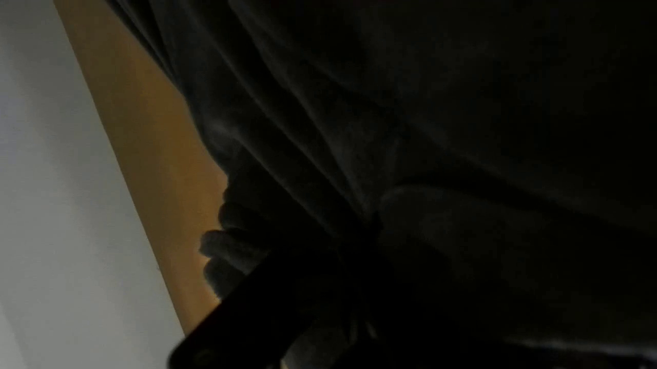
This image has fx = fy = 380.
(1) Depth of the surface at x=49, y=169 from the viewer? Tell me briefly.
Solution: The surface at x=49, y=169 appears at a camera distance of 103.3 centimeters.
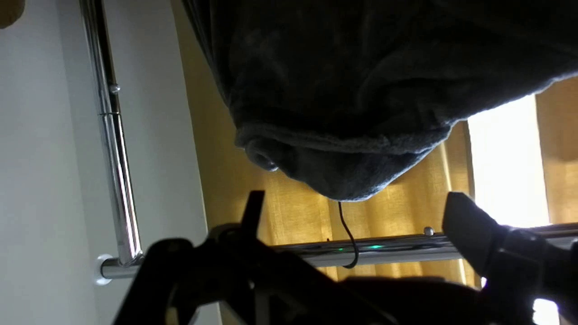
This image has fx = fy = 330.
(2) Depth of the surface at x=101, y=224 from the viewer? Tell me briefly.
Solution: The surface at x=101, y=224 appears at a camera distance of 136.5 centimeters.
